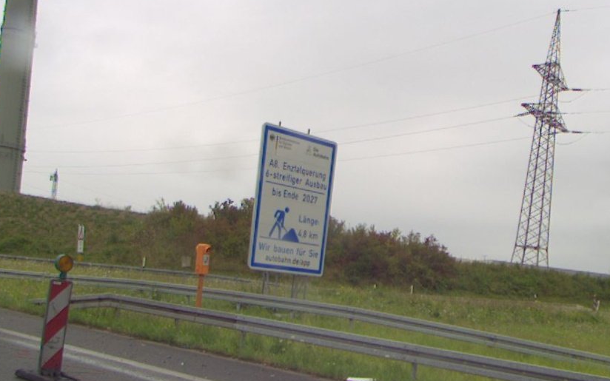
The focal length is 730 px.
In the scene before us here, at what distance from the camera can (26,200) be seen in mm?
65337

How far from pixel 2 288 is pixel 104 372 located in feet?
43.7

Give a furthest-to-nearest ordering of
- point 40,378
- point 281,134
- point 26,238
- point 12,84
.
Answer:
point 12,84
point 26,238
point 281,134
point 40,378

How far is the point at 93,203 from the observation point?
66.3 m

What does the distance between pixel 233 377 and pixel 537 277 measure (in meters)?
64.1

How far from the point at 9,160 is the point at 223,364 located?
73682 millimetres

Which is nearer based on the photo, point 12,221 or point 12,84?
point 12,221

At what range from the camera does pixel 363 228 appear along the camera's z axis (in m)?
72.3

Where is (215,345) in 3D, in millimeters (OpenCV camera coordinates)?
(-1821, 3032, 14752)

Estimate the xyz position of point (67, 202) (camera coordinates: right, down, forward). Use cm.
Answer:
(-2078, 115, 6619)

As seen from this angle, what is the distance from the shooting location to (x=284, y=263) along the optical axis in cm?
2238

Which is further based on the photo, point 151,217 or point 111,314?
point 151,217

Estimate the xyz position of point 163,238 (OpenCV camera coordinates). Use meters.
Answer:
(-11.78, 3.95, 62.06)

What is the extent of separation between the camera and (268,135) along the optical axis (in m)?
22.0

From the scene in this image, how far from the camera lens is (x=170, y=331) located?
15.3 metres

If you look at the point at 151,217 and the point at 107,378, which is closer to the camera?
the point at 107,378

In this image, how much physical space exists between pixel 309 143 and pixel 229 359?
1065 cm

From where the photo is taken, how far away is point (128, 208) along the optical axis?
67.0 m

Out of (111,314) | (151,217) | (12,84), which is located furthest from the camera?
(12,84)

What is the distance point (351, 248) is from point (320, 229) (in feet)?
133

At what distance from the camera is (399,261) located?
64.5 metres

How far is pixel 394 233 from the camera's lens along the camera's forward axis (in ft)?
223

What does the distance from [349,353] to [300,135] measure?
10.4 m
